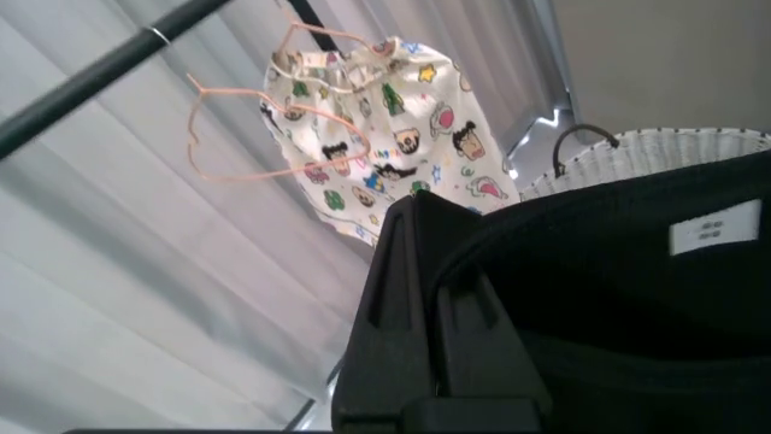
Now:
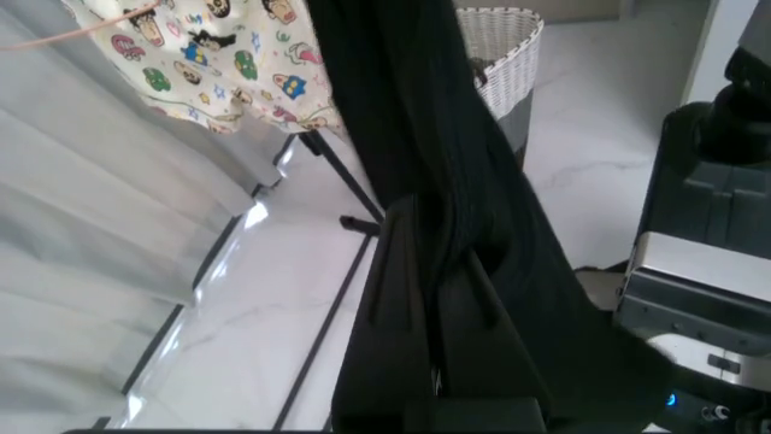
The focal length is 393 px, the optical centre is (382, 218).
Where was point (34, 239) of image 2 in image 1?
[211, 318]
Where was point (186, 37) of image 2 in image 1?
[370, 169]
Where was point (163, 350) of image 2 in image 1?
out of view
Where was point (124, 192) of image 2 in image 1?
[285, 282]
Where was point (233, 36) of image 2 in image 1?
[414, 169]
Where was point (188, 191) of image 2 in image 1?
[338, 286]
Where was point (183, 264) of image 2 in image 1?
[323, 358]
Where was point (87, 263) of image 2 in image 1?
[244, 345]
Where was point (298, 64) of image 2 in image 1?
[477, 196]
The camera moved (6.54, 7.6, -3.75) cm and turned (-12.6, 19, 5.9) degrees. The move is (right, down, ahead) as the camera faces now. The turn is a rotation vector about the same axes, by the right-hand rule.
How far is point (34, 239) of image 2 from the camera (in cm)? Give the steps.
Same point in image 1: (211, 318)
Lens distortion: small
With the camera's turn undone = (211, 318) rotated by (12.6, -19, -5.9) degrees = (44, 269)
Parallax in y = 269 - 239 = 30 px
Pixels from centre = 269 - 218 = 51 px
Depth = (focal length · move down - pixels from centre · move ahead) / parallax = (393 · 7.6 - 51 · (-3.75)) / 30 = (2986.8 - (-191.25)) / 30 = 3178.05 / 30 = 105.9 cm
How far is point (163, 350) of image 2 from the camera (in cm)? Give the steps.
Same point in image 1: out of view, so can't triangulate
Depth by eye ≈ 134.5 cm
